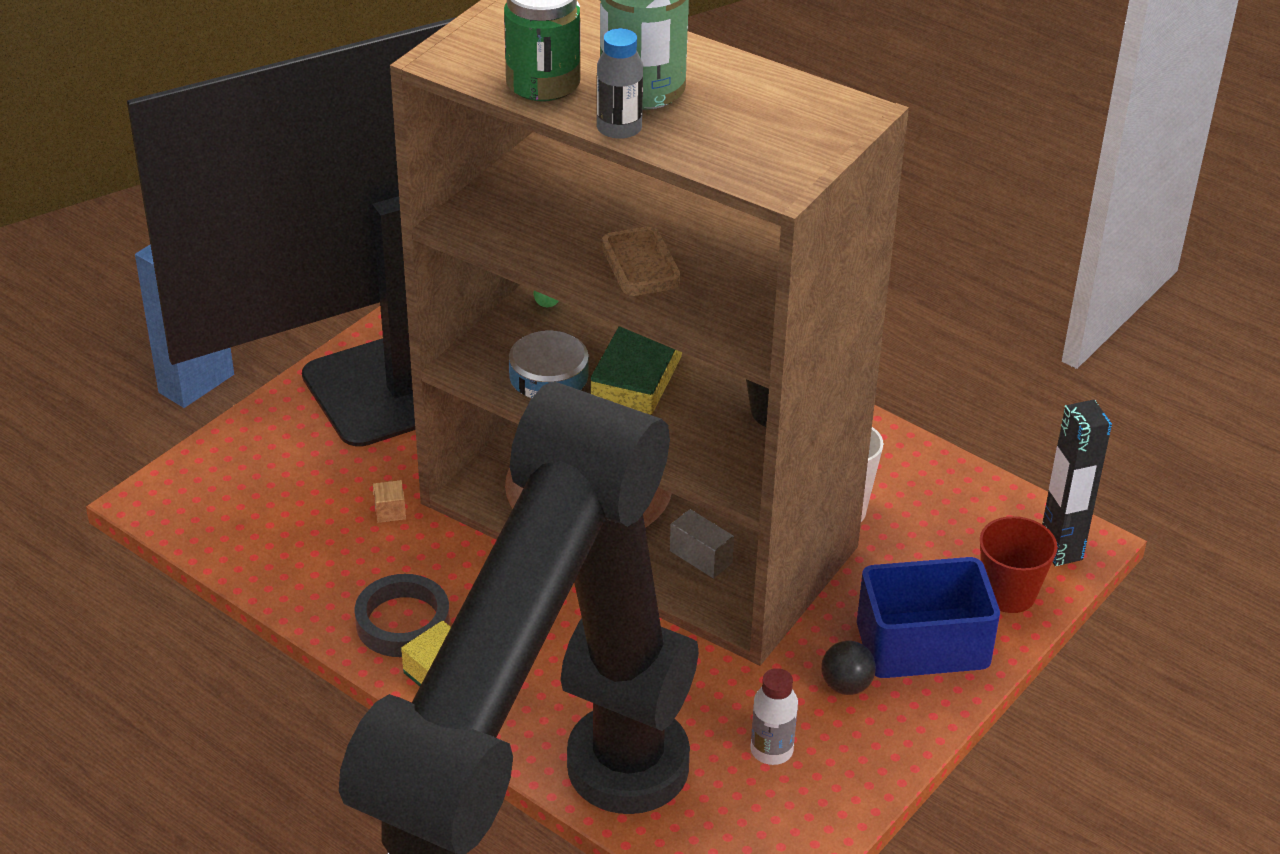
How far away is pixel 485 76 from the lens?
2.081 metres

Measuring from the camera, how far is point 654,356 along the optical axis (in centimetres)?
231.0

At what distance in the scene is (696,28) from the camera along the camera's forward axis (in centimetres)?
492.8

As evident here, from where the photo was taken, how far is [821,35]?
491.4cm

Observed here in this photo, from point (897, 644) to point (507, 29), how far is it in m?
0.753

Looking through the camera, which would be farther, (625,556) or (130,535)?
(130,535)

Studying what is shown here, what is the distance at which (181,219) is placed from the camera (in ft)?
7.639

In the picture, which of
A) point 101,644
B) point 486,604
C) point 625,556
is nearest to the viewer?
point 486,604

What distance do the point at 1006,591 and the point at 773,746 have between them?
337 mm

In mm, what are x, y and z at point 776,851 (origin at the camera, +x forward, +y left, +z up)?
(2114, -133, -415)

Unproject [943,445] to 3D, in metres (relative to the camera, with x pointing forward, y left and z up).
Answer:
(2.567, -0.360, -0.022)

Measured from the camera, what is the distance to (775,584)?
7.349ft

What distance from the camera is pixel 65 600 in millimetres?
3544

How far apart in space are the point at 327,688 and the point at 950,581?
4.531ft

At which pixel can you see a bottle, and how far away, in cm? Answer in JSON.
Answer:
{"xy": [774, 718], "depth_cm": 214.9}

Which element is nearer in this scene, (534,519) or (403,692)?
(534,519)

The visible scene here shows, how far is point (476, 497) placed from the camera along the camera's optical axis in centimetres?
246.7

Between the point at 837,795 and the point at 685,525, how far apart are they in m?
0.365
